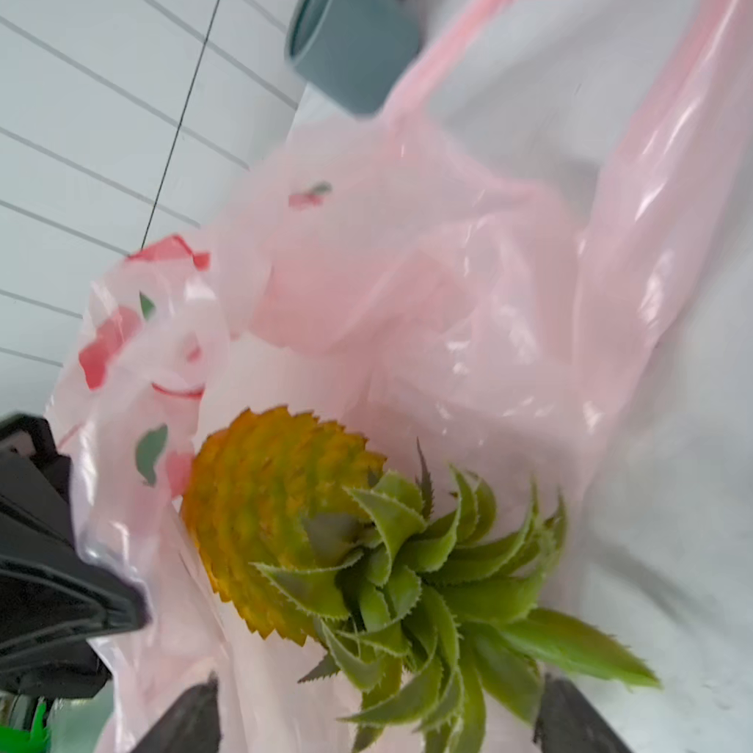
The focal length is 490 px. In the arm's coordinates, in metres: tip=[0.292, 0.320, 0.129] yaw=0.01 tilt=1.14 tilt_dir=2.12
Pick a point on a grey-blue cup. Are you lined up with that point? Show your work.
Grey-blue cup: pixel (353, 37)
Where the gripper would land if lowered straight down: (628, 698)
Offset right in the image ≈ -0.076 m
Offset up in the image ≈ 0.365 m
Image right, in the arm's axes = (cos(yaw), sin(yaw)) = (cos(0.01), sin(0.01)) = (1.000, 0.010)
Image up, in the arm's axes = (-sin(yaw), cos(yaw)) = (-0.010, 1.000)
Move = offset right × image right + offset up × image up = -0.076 × (1.000, 0.010) + 0.365 × (-0.010, 1.000) = (-0.080, 0.364) m
New position = tip + move = (0.292, 0.320) + (-0.080, 0.364) = (0.212, 0.684) m
Distance to move = √((-0.080)² + 0.364²) = 0.373 m
Lined up (within 0.02 m)? 0.373 ≥ 0.02, so no
